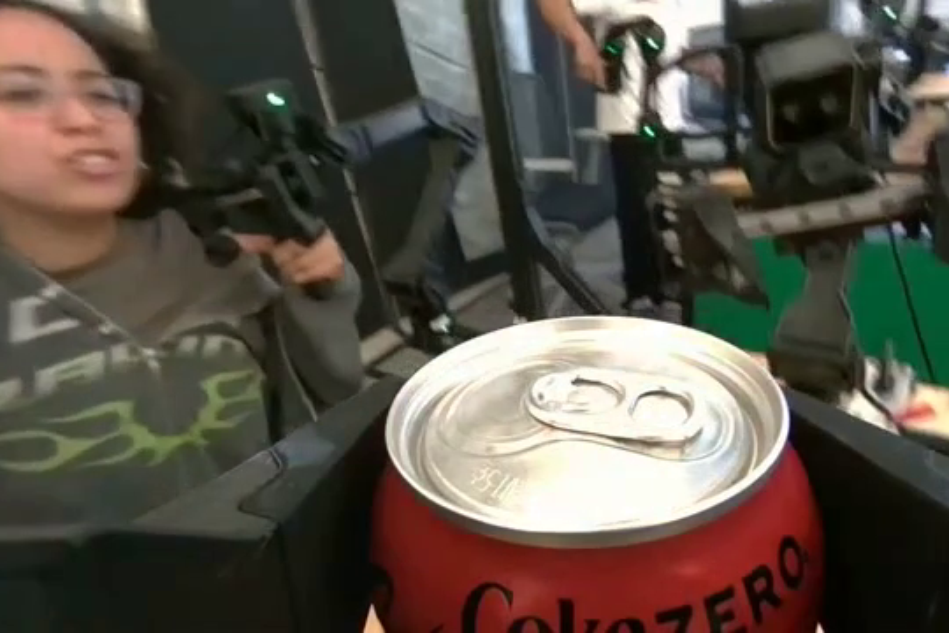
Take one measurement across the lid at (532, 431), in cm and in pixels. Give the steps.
Physical size ≈ 5.5 cm
Edge pixels: (387, 431), (786, 431)
Size in pixels = 786 - 387 = 399 px
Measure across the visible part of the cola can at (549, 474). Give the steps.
Physical size ≈ 5.7 cm
Edge pixels: (385, 474), (804, 474)
Size in pixels = 804 - 385 = 419 px
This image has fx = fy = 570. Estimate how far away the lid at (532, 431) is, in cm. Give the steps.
Distance from the camera = focal length * physical size / size in pixels = 570 * 5.5 / 399 = 7.9 cm
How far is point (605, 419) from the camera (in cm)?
8.0
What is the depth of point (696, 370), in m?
0.09
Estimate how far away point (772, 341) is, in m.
0.60
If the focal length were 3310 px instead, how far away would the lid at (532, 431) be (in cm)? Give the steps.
Distance from the camera = focal length * physical size / size in pixels = 3310 * 5.5 / 399 = 45.6 cm
